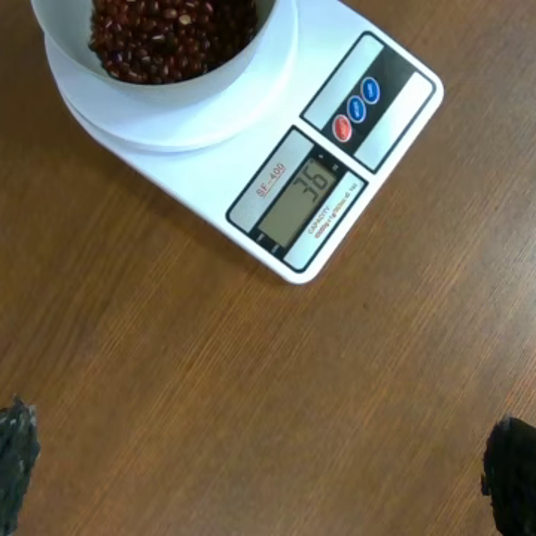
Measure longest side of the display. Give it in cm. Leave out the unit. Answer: 5.2
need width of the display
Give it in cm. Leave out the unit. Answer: 2.1
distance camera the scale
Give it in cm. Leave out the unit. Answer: 28.0
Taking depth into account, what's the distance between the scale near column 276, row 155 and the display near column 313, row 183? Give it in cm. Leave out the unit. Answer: 2.7
